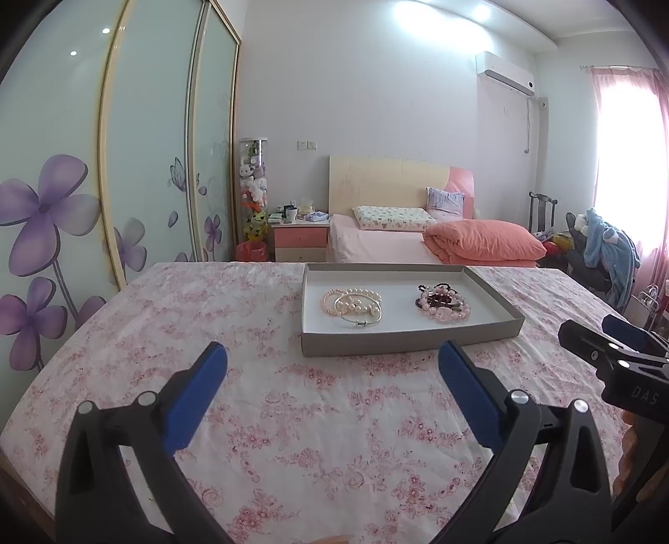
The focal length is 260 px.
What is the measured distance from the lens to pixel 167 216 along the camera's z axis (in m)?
1.132

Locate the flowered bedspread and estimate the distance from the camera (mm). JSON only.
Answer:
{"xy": [292, 419], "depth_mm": 208}

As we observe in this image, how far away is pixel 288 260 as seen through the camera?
2.122 meters

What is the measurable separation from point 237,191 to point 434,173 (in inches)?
73.60

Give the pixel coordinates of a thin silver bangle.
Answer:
(363, 319)

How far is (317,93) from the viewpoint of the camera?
1894 mm

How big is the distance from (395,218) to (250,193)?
121.4cm

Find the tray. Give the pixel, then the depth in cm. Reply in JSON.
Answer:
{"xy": [411, 334], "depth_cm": 28.3}

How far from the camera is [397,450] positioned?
17.7 cm

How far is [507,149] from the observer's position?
217.2 centimetres

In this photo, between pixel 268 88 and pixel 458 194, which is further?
pixel 458 194

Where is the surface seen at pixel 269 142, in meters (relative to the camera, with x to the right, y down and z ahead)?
(-0.577, -1.169, 2.043)

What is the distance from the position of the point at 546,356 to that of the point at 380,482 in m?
0.301

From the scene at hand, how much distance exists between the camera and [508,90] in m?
1.870

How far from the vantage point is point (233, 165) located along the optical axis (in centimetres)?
207.1

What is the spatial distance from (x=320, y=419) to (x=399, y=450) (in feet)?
0.258

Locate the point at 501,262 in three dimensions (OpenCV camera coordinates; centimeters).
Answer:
(95.7, -6.2, 123.6)

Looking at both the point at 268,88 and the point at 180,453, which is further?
the point at 268,88

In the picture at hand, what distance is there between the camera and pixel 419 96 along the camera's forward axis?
1.941 m

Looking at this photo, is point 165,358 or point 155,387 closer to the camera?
point 155,387
